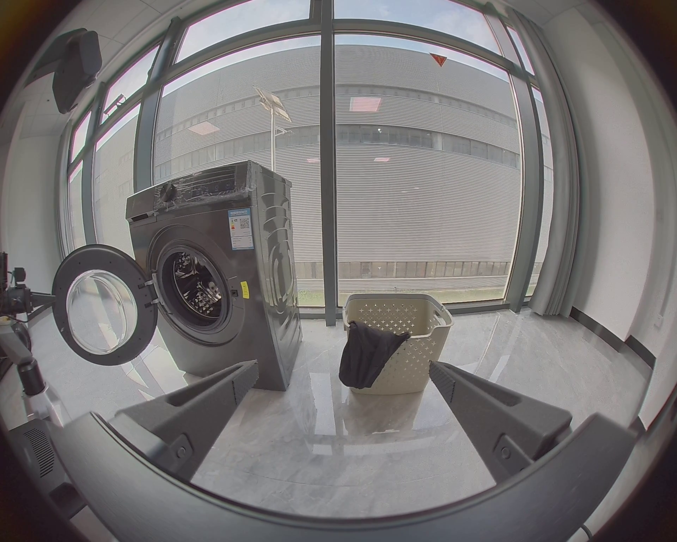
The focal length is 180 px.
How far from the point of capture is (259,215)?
47.4 cm

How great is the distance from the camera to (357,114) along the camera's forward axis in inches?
32.84

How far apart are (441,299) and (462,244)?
41.7 cm

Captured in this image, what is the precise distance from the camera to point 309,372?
780 mm

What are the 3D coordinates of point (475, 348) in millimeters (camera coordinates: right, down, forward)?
(770, 439, 836)

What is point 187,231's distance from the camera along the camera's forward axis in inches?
18.07

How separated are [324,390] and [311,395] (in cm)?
6.0

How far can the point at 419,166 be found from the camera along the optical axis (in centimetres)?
94.0

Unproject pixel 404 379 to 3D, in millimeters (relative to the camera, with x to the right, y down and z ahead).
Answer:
(245, 409, 604)

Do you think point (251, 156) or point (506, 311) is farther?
point (506, 311)

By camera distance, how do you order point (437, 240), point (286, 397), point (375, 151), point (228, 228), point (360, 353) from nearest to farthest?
1. point (228, 228)
2. point (360, 353)
3. point (286, 397)
4. point (375, 151)
5. point (437, 240)

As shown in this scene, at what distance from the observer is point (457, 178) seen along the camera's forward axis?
952 millimetres

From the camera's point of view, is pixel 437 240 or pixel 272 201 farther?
pixel 437 240

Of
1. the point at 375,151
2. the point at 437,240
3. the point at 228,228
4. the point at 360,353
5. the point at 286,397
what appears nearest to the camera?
the point at 228,228

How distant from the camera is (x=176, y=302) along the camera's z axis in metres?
0.578

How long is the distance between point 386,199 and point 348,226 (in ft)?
0.886

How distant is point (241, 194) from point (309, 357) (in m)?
0.792

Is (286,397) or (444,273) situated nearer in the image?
(286,397)

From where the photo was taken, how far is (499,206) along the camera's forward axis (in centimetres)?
100.1

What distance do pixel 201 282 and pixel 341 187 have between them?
36.69 inches

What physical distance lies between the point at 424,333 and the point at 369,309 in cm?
27.8

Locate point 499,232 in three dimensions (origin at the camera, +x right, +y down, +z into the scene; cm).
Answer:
(118.0, -27.8, 106.2)

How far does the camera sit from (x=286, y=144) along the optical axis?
90.4 centimetres
